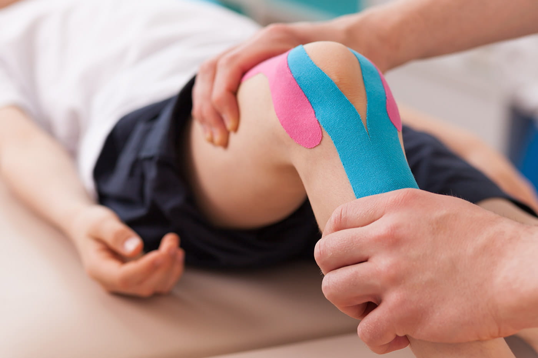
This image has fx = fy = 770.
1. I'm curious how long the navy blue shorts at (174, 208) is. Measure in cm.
36 centimetres
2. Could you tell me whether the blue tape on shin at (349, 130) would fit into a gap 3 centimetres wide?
No
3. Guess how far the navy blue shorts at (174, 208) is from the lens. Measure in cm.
63 centimetres
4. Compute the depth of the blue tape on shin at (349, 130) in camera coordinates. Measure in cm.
52 centimetres
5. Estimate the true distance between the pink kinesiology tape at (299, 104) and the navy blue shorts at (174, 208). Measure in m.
0.16 metres
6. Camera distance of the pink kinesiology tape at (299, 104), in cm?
54 centimetres
